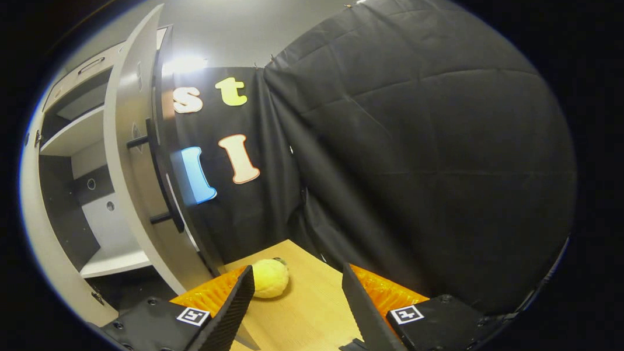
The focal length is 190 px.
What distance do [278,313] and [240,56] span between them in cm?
185.7

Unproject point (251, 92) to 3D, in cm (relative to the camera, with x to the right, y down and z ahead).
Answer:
(-40.7, -66.8, 113.1)

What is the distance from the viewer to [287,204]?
1074 mm

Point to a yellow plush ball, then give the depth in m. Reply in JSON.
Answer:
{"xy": [271, 278], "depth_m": 0.510}

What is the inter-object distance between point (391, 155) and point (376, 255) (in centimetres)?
52.7

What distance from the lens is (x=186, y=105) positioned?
2.612 ft

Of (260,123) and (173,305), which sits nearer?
(173,305)

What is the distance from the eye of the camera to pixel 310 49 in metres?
0.794

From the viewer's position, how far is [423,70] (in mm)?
460

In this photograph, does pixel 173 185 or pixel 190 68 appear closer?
pixel 173 185

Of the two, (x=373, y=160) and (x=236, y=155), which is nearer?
(x=373, y=160)

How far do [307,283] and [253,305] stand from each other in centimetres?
22.3

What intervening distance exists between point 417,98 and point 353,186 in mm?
523

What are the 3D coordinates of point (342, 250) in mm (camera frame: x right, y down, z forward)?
(172, 457, 918)

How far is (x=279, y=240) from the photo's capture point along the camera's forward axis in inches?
40.76

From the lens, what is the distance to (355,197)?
85.0 cm

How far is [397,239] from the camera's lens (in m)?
0.707

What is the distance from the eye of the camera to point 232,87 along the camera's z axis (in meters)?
1.033
